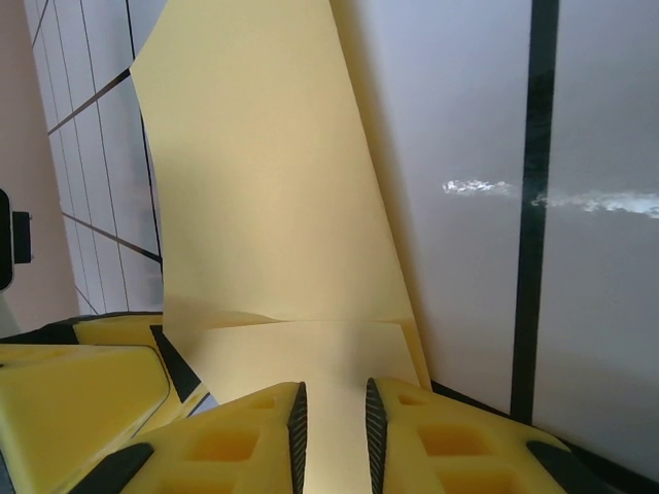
Question: How far does the surface at (195,40) sit from the surface at (528,426)? A rough figure will do.
Answer: 148 millimeters

Question: Determine whether the surface at (262,344) is located at a distance greater than 200 millimeters from the camera.
Answer: nope

Question: Depth of the surface at (195,40) from the viewer? A rough figure will do.
Answer: 139 millimeters

